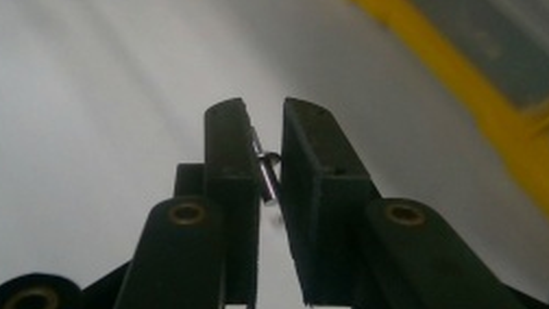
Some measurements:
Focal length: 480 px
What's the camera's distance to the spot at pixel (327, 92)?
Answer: About 29.9 centimetres.
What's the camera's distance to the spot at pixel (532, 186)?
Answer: About 27.1 centimetres.
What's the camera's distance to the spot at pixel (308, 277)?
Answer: About 8.5 centimetres.
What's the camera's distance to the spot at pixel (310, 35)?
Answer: About 31.0 centimetres.
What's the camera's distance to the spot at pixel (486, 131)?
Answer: About 27.7 centimetres.
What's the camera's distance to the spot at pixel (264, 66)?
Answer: About 30.3 centimetres.
